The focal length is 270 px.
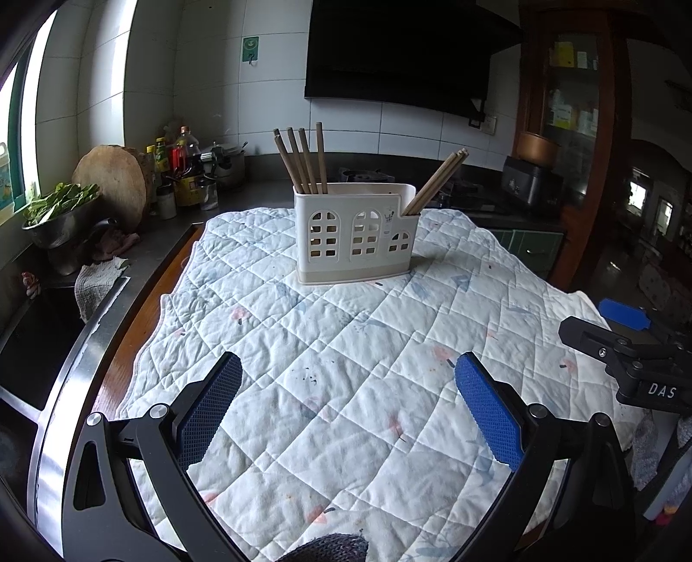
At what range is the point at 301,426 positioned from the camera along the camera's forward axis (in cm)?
21.7

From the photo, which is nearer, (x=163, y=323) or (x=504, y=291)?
(x=163, y=323)

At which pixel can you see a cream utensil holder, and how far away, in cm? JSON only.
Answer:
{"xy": [353, 234], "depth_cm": 37.8}

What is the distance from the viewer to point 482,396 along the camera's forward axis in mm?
80

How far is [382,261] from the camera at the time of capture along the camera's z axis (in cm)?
42.3

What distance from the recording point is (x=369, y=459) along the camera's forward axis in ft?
0.631

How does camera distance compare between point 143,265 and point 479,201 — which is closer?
point 143,265

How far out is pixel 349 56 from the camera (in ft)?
2.689

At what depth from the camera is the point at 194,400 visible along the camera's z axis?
0.069 m

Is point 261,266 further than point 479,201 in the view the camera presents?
No

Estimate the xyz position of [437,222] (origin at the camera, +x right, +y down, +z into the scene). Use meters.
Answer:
(0.234, -0.151, 0.675)

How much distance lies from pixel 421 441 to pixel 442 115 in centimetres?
137.6

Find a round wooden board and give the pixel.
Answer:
(115, 182)

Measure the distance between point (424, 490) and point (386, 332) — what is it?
0.199 m

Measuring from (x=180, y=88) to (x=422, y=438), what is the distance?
1.435 m

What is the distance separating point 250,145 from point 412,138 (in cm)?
77.0

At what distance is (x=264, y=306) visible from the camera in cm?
36.0

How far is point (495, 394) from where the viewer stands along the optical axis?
73 millimetres

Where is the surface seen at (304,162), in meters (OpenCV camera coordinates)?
(-0.055, -0.143, 0.301)

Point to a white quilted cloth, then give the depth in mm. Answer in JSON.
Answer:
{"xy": [346, 368], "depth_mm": 280}
